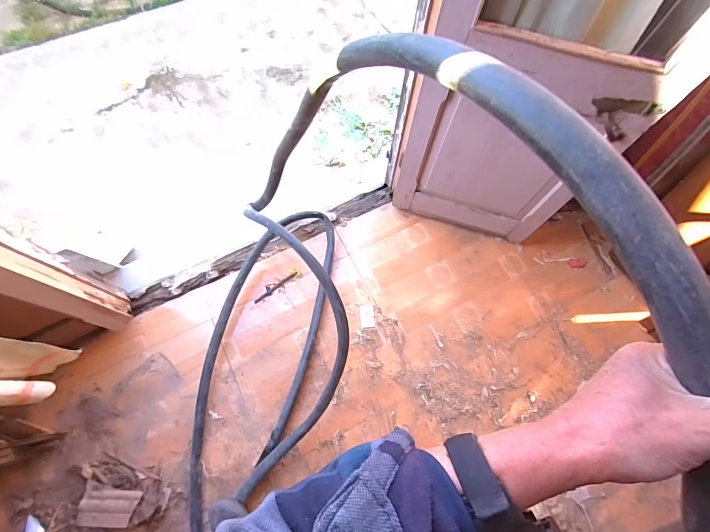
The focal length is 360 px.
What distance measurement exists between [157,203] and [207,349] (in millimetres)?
950

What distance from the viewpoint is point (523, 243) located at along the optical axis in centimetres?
148.8

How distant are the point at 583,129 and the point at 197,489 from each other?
1.388 m

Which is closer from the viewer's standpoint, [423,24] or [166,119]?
[423,24]

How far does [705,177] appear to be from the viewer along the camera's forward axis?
1.108 meters

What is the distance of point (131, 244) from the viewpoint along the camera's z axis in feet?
5.658

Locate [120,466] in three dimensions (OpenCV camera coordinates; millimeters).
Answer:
(-775, 664, 1198)

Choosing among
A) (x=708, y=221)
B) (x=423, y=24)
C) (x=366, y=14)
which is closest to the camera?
(x=423, y=24)

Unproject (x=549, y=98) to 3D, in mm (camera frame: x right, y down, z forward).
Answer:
(142, -122, 265)

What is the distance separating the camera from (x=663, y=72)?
76.3 cm

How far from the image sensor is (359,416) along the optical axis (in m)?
1.289

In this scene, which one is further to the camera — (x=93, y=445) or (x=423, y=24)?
(x=93, y=445)

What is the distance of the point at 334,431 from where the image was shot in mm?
1264

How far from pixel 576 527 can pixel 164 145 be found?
96.57 inches

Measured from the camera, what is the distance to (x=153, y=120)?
2.022 metres

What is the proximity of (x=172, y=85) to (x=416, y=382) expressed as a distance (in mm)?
2141

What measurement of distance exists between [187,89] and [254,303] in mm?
1503

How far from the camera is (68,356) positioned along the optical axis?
110.5cm

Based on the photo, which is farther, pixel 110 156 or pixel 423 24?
pixel 110 156

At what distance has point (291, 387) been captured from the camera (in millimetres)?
1286

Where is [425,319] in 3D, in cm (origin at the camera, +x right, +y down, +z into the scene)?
(27.5, 21.0, 140.9)

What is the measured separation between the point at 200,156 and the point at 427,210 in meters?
1.286

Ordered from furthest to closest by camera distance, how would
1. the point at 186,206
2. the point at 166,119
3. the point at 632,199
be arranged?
1. the point at 166,119
2. the point at 186,206
3. the point at 632,199
